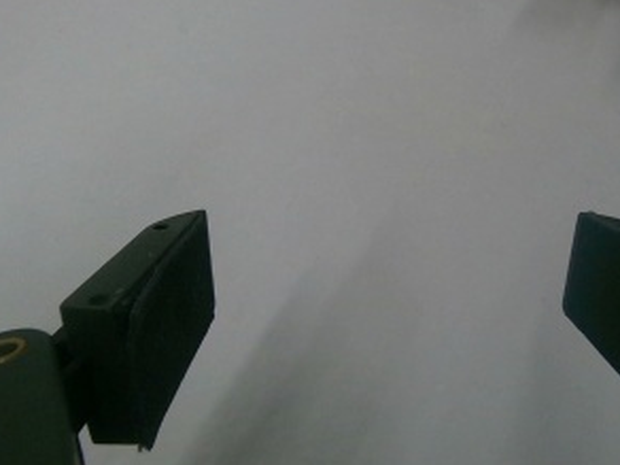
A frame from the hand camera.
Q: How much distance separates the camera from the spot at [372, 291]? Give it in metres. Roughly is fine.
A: About 0.15 metres
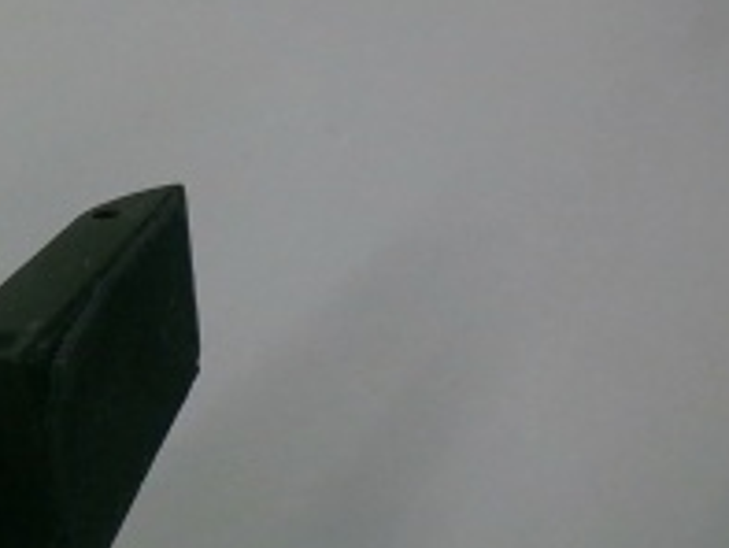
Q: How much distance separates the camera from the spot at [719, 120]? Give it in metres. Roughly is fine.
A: About 0.24 metres
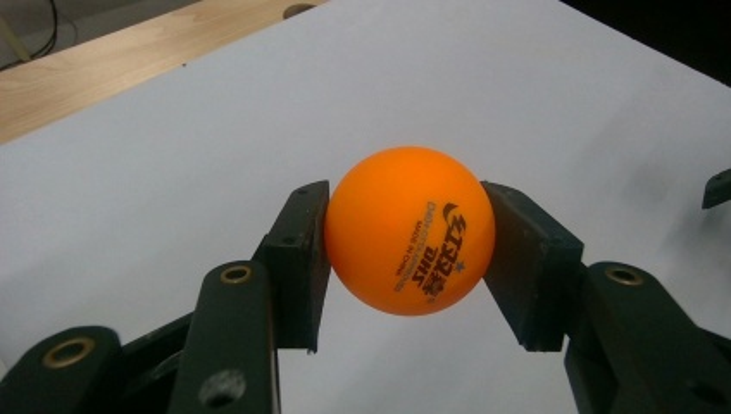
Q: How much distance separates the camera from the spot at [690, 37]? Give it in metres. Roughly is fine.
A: About 0.49 metres
